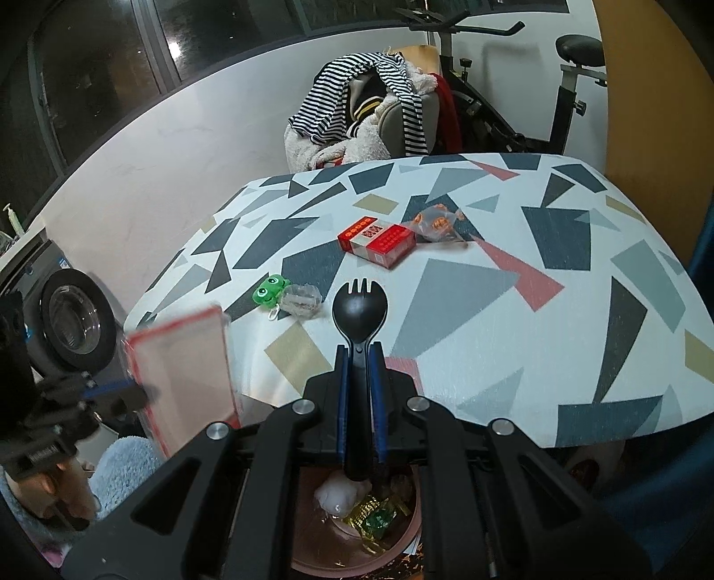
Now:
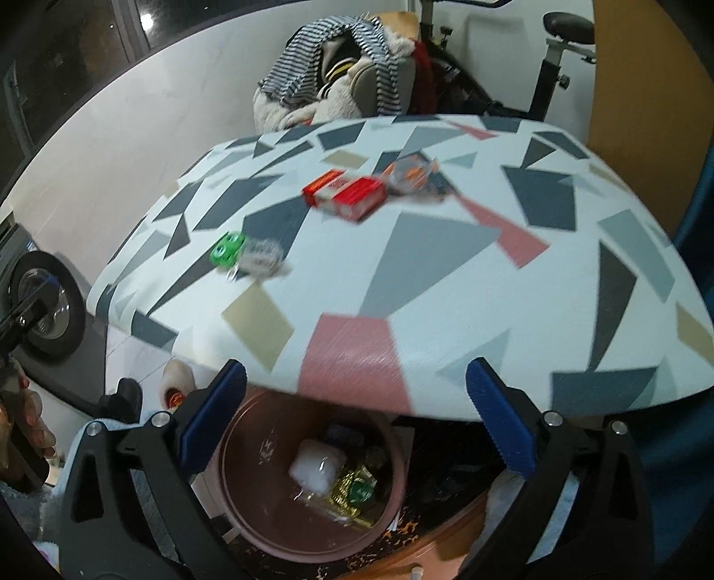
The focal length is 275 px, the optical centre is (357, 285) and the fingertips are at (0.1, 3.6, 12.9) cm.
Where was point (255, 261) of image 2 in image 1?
[296, 303]
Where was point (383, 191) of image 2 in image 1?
[413, 238]
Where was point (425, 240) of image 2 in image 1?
[450, 286]
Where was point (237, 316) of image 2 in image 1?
[280, 353]
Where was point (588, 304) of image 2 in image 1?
[597, 341]
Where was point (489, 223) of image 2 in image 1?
[509, 268]
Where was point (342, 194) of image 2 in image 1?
[375, 242]
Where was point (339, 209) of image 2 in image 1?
[373, 257]
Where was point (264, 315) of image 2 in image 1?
[305, 353]
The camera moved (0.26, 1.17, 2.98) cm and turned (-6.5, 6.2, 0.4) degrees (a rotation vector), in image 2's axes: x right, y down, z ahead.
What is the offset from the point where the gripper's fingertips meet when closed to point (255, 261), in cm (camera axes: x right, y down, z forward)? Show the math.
In image 1: (296, 303)
Lens distortion: too large to triangulate
Estimated depth ≈ 25.7 cm
Right of the camera ≈ -10.0 cm
Down from the camera ≈ -2.4 cm
From the fingertips = (right, down, depth) − fingertips = (-10.0, -2.4, 25.7) − (0.1, 3.6, 12.9) = (-10.1, -6.0, 12.8) cm
Between the fingers? no
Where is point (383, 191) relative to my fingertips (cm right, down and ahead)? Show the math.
In image 1: (413, 238)
Lens distortion: too large to triangulate
Estimated depth ≈ 29.9 cm
Right of the camera ≈ 3.0 cm
Down from the camera ≈ -10.7 cm
From the fingertips = (right, down, depth) − fingertips = (3.0, -10.7, 29.9) − (0.1, 3.6, 12.9) = (2.9, -14.3, 17.0) cm
Between the fingers? no
